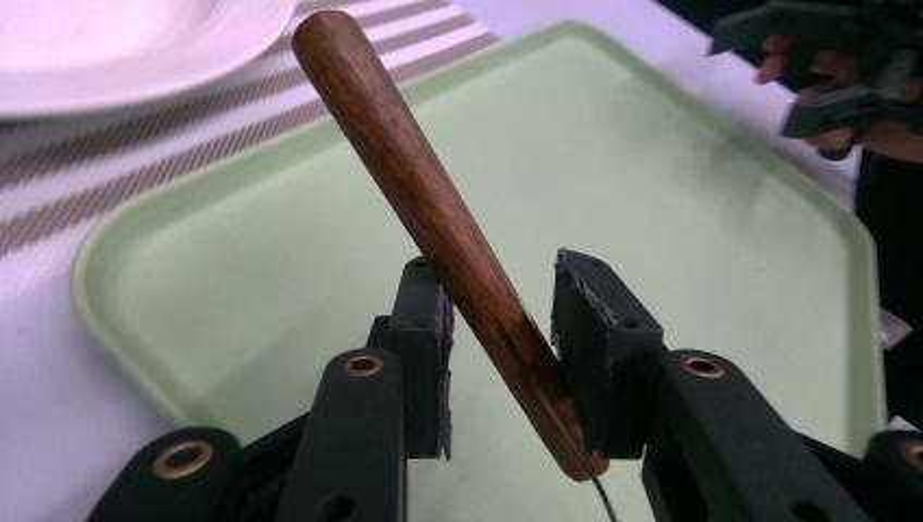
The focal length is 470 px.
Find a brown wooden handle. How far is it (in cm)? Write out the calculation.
Location: (345, 70)
Edges: (429, 261), (477, 230)
Apparent span = √((477 − 429)² + (261 − 230)²) = 57 px
Physical span ≈ 1.0 cm
Depth = focal length × physical span ÷ apparent span = 470 × 1.0 ÷ 57 = 8.2 cm
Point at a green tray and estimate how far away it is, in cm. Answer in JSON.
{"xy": [238, 268], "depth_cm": 15.7}
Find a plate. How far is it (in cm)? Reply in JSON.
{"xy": [127, 64], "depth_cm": 15.9}
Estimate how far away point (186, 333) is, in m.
0.139
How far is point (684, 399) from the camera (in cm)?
6.3
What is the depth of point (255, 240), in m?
0.166
